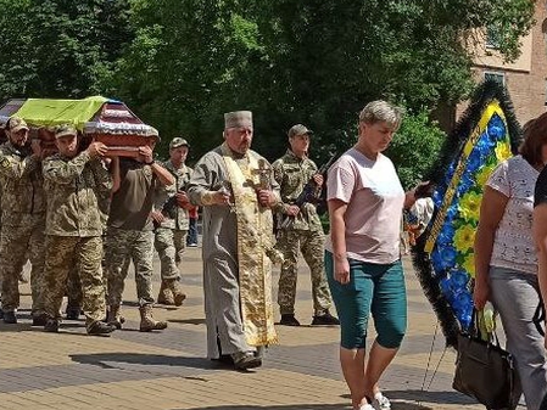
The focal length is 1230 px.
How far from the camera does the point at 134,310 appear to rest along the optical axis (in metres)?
14.4

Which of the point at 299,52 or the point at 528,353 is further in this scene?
the point at 299,52

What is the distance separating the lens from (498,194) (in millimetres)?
6552

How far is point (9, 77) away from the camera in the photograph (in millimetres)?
51035

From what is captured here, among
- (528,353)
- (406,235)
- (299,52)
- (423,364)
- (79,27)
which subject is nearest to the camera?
(528,353)

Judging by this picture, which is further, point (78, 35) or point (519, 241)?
point (78, 35)

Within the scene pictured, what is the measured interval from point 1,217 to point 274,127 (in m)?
25.7

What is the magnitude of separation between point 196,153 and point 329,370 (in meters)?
34.8

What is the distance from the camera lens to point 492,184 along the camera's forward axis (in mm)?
6585

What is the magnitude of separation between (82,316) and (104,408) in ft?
18.6

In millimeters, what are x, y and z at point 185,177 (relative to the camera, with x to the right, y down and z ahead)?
(-1033, -332, 14657)

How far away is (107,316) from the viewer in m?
12.6

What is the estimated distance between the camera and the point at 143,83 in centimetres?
4635

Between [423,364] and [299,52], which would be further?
[299,52]

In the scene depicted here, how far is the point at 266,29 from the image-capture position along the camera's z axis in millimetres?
37121

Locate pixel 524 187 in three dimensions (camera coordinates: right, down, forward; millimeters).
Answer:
(1359, -93, 6585)

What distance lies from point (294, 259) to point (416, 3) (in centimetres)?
2338

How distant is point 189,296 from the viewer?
53.3 ft

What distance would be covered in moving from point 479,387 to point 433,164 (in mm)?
2227

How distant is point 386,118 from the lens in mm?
7423

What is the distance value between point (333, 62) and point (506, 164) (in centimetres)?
2985

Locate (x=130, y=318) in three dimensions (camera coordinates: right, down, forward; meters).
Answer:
(-1.56, 1.24, 13.63)

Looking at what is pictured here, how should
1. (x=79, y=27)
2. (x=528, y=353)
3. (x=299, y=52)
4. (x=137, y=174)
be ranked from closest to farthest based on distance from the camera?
(x=528, y=353), (x=137, y=174), (x=299, y=52), (x=79, y=27)
